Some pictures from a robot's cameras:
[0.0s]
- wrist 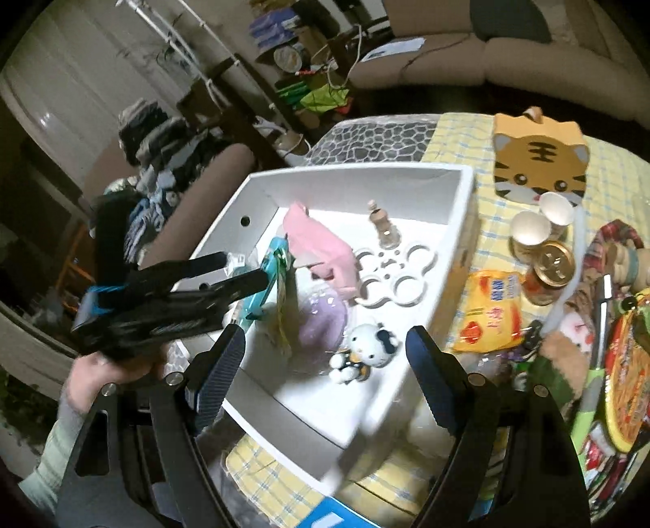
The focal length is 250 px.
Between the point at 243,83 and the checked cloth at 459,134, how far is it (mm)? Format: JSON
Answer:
{"result_mm": 1460}
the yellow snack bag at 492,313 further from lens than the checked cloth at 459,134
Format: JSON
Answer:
{"result": false}
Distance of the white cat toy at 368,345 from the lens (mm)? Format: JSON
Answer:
{"result_mm": 235}
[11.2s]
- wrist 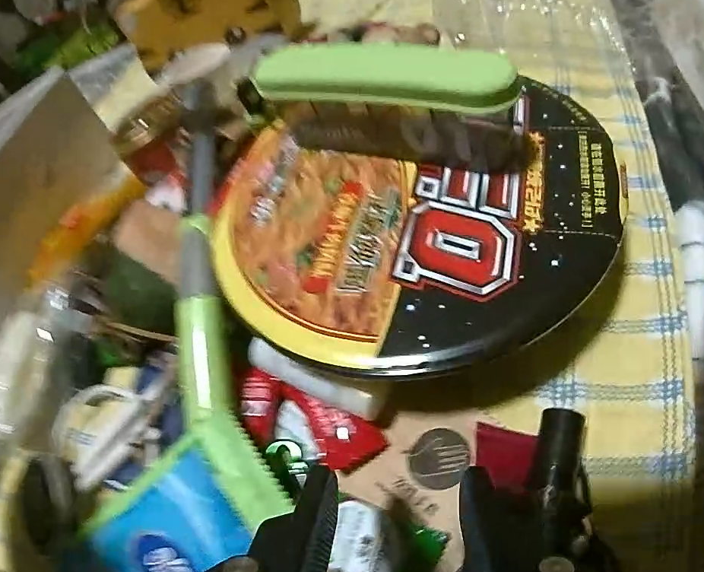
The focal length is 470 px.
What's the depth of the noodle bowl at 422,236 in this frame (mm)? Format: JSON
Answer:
{"result_mm": 163}
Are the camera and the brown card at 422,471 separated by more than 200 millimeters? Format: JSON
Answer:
{"result": false}
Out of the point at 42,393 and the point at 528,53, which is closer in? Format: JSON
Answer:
{"result": "point at 42,393"}
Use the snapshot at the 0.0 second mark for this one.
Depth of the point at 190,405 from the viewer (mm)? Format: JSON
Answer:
{"result_mm": 66}
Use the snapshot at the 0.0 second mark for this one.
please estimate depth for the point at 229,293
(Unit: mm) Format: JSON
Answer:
{"result_mm": 177}
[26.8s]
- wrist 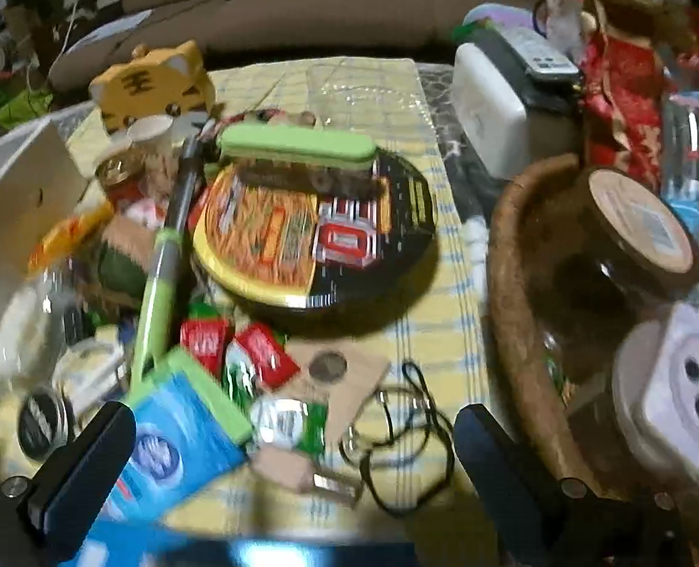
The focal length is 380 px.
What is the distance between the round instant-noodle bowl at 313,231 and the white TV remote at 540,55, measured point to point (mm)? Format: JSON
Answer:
{"result_mm": 252}
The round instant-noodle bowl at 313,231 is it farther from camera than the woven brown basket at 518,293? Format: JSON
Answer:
{"result": true}
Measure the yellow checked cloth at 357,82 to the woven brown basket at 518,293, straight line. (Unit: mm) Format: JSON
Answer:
{"result_mm": 402}
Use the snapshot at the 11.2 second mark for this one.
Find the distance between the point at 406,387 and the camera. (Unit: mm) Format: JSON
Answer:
{"result_mm": 181}
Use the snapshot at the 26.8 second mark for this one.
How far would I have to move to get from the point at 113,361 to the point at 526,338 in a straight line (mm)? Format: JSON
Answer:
{"result_mm": 256}
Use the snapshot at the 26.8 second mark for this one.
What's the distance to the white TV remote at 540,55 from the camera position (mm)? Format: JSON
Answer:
{"result_mm": 256}
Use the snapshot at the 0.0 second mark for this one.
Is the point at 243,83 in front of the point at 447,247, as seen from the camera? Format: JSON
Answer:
{"result": false}
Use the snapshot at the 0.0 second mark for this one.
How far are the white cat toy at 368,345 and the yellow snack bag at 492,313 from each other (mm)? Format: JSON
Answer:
{"result_mm": 125}
